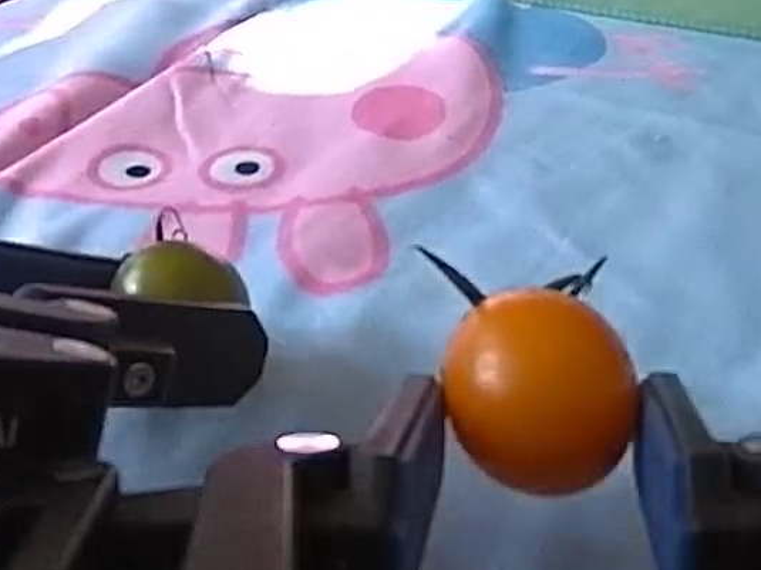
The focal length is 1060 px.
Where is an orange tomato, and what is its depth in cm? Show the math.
Location: (539, 393)
Opposite edges: (525, 287), (556, 496)
Size in the image = sqrt((556 - 525)**2 + (496 - 287)**2) = 211 px
True size ~ 2.9 cm
Depth = focal length * true size / size in the image = 1060 * 2.9 / 211 = 14.6 cm
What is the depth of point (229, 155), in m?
0.29
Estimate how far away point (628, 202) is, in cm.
26.9
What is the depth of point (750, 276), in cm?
23.9
